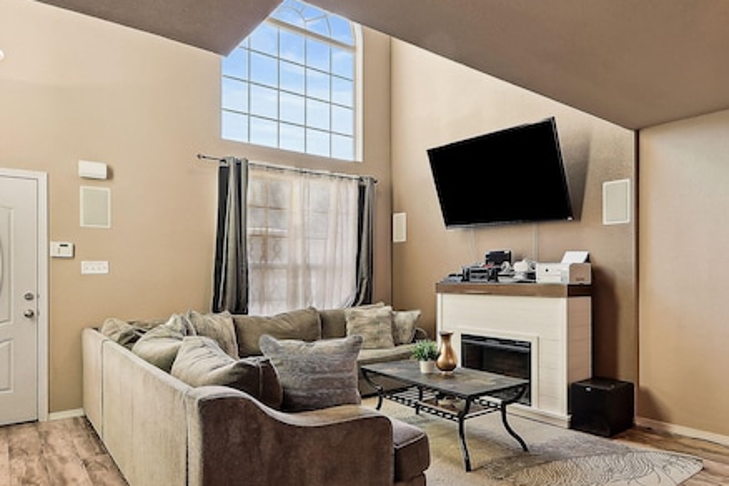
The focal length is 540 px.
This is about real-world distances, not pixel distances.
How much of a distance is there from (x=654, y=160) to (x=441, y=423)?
260cm

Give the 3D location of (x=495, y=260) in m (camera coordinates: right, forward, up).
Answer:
(1.23, 4.97, -0.17)

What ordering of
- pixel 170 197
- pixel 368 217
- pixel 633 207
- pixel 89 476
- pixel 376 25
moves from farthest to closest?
1. pixel 368 217
2. pixel 170 197
3. pixel 633 207
4. pixel 89 476
5. pixel 376 25

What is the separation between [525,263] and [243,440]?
10.5 feet

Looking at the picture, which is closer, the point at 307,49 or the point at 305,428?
the point at 305,428

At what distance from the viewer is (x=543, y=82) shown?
3.10m

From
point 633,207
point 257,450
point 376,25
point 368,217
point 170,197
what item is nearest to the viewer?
point 257,450

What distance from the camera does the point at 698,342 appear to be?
3.72 metres

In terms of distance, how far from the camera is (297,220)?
577cm

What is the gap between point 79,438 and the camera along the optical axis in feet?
13.1

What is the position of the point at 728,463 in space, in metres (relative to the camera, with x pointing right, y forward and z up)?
(2.29, 3.18, -1.39)

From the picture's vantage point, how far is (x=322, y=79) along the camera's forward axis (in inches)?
248

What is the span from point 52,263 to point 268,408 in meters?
3.22

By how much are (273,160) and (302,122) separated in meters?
0.66

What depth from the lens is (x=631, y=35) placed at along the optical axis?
99.4 inches

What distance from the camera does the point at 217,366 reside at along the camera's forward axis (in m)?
2.32

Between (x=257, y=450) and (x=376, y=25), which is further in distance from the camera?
(x=376, y=25)

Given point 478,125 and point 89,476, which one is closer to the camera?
point 89,476

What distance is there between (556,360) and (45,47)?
4810 mm

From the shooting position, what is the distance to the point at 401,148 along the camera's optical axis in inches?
255

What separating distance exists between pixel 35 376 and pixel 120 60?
108 inches

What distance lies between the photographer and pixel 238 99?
567 cm

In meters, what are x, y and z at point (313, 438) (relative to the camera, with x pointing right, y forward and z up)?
(-0.20, 2.19, -0.81)
